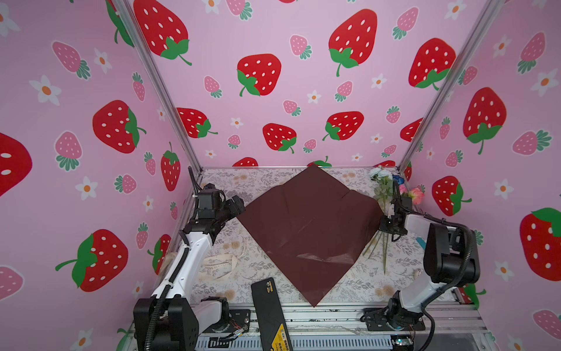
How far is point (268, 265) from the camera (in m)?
0.886
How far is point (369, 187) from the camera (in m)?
1.167
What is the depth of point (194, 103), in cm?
98.0
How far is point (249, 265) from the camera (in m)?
0.885
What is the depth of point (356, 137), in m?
1.127
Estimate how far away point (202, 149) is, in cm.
119.2
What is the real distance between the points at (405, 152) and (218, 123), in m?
1.026
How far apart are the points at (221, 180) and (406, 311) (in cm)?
100.5
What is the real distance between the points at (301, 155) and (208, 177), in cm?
53.9
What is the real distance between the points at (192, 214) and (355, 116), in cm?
92.9
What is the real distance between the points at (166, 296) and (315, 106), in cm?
90.7
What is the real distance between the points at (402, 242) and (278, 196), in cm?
61.4
